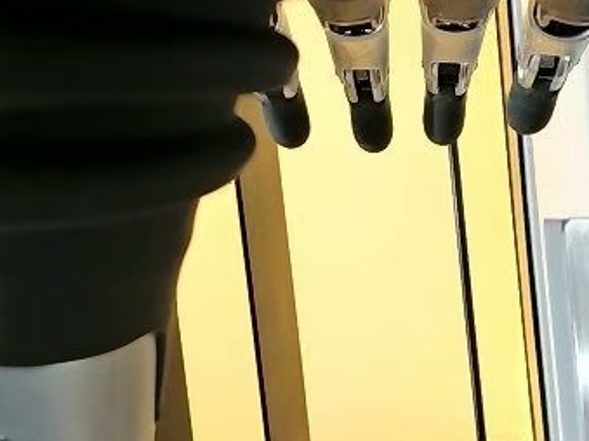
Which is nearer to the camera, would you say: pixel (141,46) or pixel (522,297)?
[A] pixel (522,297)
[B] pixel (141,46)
B
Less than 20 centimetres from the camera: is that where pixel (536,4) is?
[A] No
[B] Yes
B
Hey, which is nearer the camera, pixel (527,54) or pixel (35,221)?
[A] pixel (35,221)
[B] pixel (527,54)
A
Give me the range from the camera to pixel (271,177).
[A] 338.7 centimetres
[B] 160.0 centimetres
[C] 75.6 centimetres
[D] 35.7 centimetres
C
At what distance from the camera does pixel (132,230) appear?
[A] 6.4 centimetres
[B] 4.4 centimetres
A
